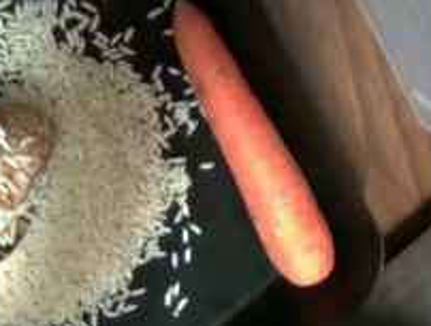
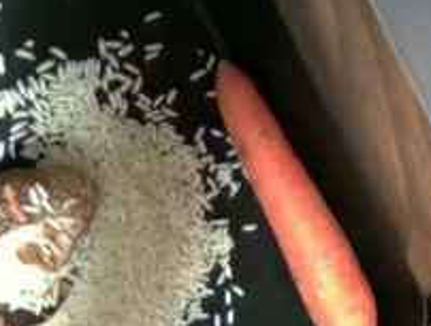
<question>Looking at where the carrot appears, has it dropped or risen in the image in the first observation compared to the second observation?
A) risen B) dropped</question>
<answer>A) risen</answer>
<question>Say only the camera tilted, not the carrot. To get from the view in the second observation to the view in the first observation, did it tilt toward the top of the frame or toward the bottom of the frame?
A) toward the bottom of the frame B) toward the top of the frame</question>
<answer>A) toward the bottom of the frame</answer>
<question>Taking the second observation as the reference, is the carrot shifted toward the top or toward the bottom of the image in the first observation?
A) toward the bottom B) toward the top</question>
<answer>B) toward the top</answer>
